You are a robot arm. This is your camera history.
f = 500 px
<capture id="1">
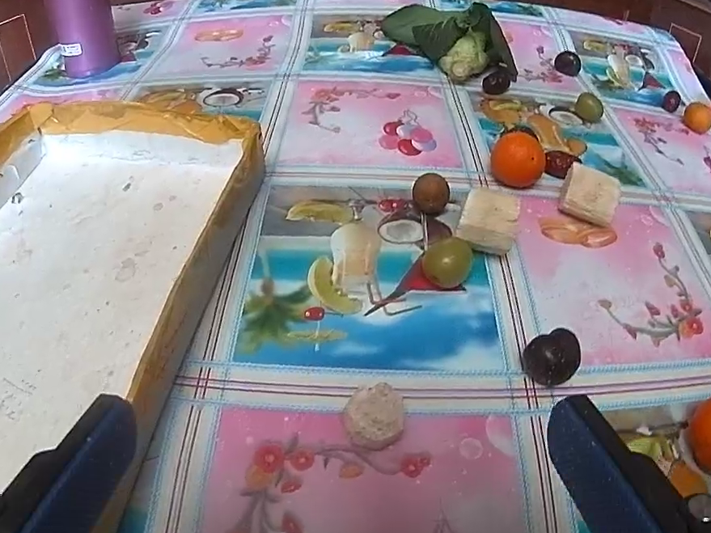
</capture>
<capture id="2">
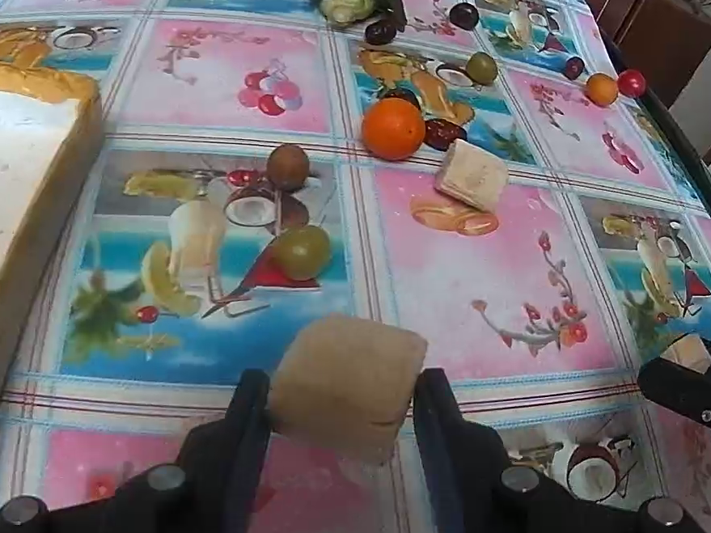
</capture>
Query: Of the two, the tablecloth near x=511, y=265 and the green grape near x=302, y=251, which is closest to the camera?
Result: green grape
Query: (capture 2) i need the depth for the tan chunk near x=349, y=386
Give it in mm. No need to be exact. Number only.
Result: 107
